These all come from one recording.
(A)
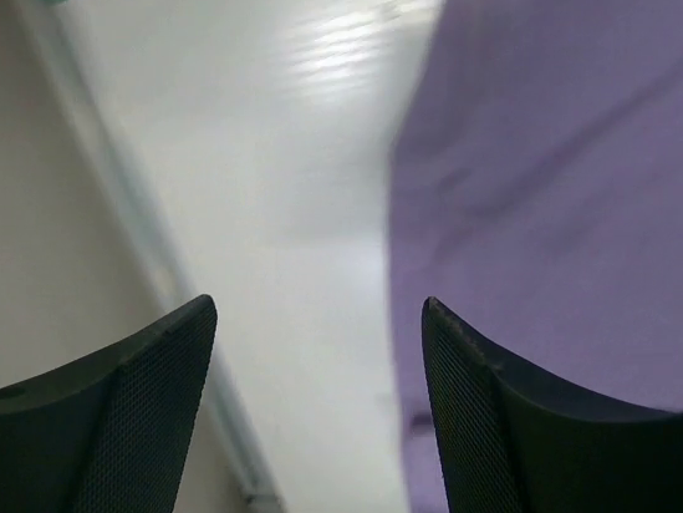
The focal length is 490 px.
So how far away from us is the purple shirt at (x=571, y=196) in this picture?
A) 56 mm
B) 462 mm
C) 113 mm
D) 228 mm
D) 228 mm
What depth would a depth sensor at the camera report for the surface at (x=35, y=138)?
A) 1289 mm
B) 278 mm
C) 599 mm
B) 278 mm
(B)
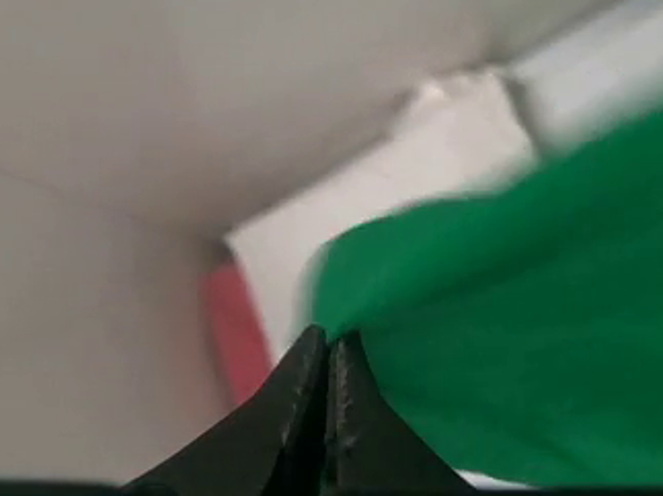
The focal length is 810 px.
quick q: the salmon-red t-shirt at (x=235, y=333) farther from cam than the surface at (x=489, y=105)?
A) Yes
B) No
A) Yes
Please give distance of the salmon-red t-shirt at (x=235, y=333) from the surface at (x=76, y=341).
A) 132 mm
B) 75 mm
A) 132 mm
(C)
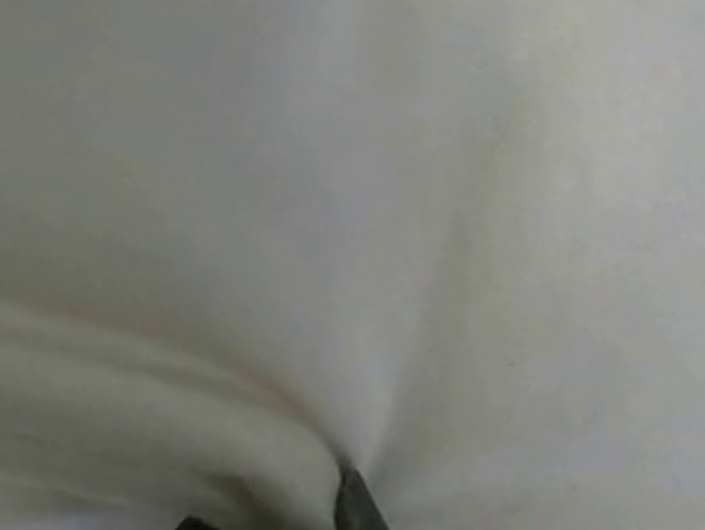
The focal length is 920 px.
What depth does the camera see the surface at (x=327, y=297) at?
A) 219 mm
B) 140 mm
B) 140 mm
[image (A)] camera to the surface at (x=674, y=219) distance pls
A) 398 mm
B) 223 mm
B) 223 mm
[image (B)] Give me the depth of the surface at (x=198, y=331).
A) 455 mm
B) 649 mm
B) 649 mm
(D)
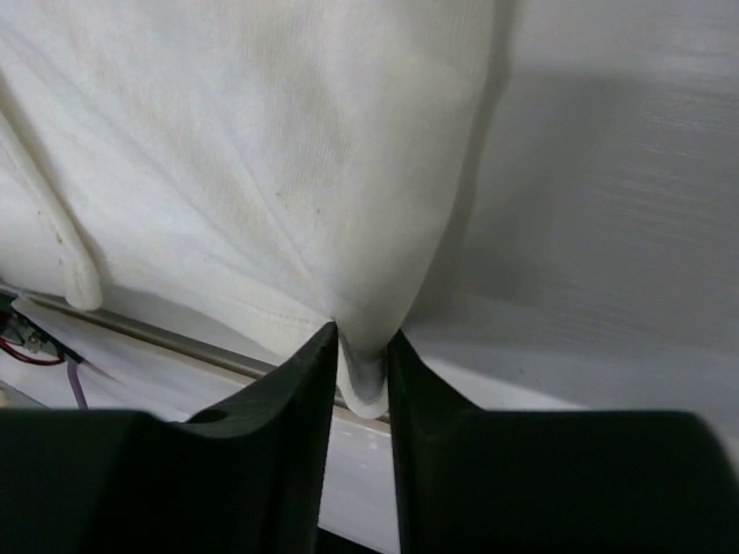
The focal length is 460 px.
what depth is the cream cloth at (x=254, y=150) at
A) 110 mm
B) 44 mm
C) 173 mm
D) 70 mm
A) 110 mm
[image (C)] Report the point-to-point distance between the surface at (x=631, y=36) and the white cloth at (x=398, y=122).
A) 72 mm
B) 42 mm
B) 42 mm
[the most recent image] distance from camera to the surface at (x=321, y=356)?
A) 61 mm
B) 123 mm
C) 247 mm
B) 123 mm
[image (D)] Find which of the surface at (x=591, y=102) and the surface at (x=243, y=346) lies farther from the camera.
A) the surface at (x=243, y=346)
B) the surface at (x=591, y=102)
A) the surface at (x=243, y=346)
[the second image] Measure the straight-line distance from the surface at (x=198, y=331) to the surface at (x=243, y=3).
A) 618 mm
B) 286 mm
B) 286 mm
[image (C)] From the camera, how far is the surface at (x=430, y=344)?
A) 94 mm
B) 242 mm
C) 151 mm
C) 151 mm
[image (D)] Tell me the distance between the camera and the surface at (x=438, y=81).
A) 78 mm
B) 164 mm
A) 78 mm
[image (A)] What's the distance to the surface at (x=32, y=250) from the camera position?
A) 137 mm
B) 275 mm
B) 275 mm
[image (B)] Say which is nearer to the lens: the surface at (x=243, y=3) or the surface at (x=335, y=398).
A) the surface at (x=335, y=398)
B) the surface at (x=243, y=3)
A) the surface at (x=335, y=398)
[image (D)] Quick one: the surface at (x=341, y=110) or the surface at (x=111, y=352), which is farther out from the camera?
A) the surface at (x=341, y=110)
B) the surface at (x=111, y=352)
B) the surface at (x=111, y=352)
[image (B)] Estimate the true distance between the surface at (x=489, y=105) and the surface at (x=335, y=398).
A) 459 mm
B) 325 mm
A) 459 mm
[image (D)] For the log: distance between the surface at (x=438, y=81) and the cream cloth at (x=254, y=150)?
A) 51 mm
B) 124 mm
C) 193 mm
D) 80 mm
A) 51 mm
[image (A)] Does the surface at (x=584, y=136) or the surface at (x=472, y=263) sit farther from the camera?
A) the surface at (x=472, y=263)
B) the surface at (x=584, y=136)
A) the surface at (x=472, y=263)
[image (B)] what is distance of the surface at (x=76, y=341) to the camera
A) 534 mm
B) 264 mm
A) 534 mm
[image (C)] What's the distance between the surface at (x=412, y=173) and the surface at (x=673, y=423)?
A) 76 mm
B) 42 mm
A) 76 mm
